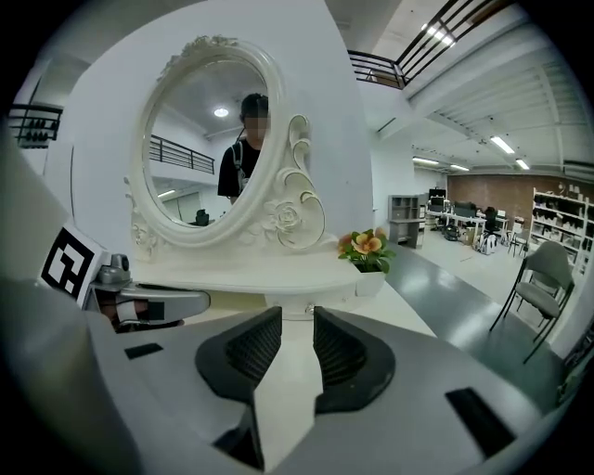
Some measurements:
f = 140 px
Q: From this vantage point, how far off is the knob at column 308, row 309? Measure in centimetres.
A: Roughly 22.4 centimetres from the viewpoint.
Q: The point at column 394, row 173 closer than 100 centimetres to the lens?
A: No
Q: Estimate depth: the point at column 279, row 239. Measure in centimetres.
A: It's about 29.9 centimetres away.
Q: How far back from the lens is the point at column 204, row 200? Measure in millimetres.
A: I'd say 3365 millimetres.
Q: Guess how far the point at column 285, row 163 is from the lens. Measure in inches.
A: I'd say 10.3 inches.
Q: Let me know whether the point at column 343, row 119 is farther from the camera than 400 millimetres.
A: No
